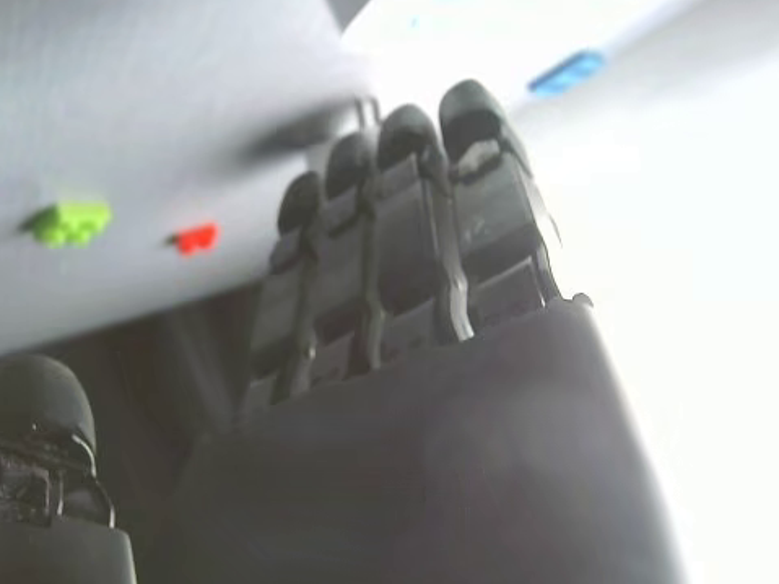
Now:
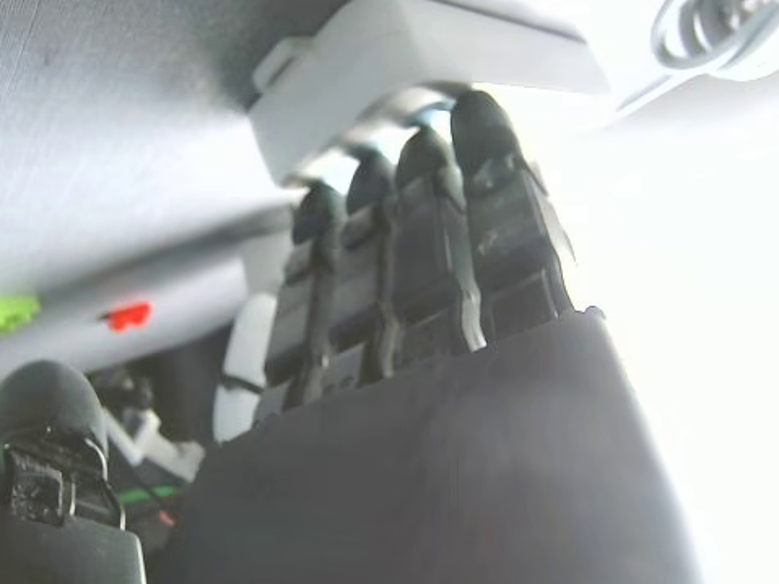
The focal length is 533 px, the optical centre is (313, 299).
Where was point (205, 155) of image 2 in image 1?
[269, 21]
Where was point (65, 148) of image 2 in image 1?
[126, 1]
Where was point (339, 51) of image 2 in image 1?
out of view
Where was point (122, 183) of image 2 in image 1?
[185, 54]
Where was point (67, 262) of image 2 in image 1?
[134, 161]
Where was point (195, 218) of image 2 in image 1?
[259, 112]
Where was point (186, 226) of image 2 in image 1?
[249, 122]
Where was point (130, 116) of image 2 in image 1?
out of view
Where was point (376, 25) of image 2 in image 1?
out of view
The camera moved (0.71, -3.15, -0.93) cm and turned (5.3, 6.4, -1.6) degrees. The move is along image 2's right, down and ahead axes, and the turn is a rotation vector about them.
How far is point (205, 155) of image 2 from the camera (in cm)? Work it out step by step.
In image 1: (269, 21)
Lens distortion: small
Without the rotation = (269, 21) rotated by (-5.3, -6.4, 1.6) degrees = (218, 76)
Shift in y = 76 - 155 = -79 px
Pixels from centre = 76 - 299 = -223 px
Depth = (focal length * move down - pixels from centre * move ahead) / shift = (533 * (-3.15) - (-223) * (-0.93)) / (-79) = (-1678.95 - 207.39) / (-79) = -1886.34 / (-79) = 23.9 cm
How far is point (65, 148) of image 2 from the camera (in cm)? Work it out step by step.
In image 1: (126, 1)
Lens distortion: small
Without the rotation = (126, 1) rotated by (-5.3, -6.4, 1.6) degrees = (75, 45)
Shift in y = 45 - 148 = -103 px
Pixels from centre = 45 - 299 = -254 px
Depth = (focal length * move down - pixels from centre * move ahead) / shift = (533 * (-3.15) - (-254) * (-0.93)) / (-103) = (-1678.95 - 236.22) / (-103) = -1915.17 / (-103) = 18.6 cm
